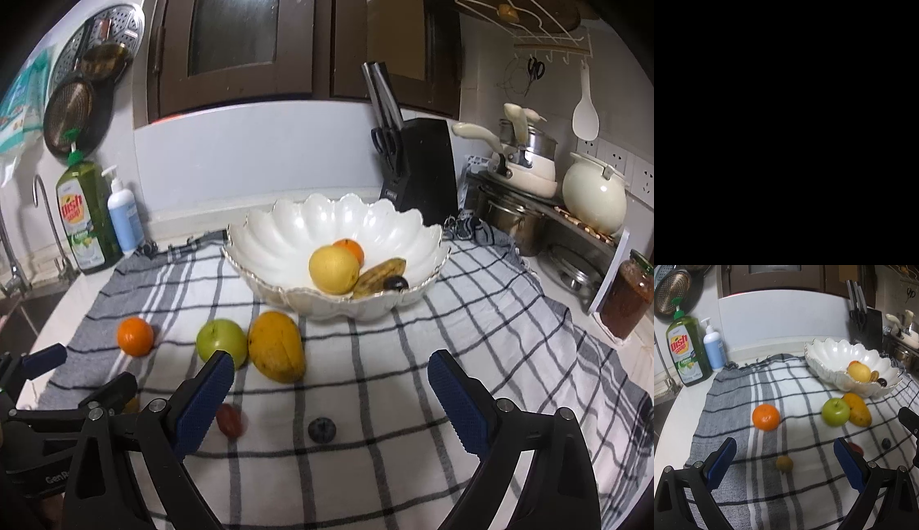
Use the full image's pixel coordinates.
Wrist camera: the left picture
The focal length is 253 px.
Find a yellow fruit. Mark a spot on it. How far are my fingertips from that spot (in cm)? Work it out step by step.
Where the fingertips would meet: at (332, 349), depth: about 12.9 cm
Yellow fruit: at (334, 270), depth: about 26.9 cm
Forward = object depth - fingertip depth = 26.9 - 12.9 = 14.0 cm
Right of the fingertips: about 0.3 cm
Down from the fingertips: about -4.8 cm
Total distance = sqrt(forward^2 + right^2 + down^2) = sqrt(14.0^2 + 0.3^2 + (-4.8)^2) = 14.8 cm
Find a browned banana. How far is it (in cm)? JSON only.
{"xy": [379, 277], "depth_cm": 29.0}
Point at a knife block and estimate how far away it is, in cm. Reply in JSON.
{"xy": [425, 164], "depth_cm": 39.1}
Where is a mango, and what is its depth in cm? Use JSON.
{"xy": [277, 345], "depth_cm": 20.5}
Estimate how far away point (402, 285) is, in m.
0.273
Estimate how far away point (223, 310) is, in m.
0.283
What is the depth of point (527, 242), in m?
0.404
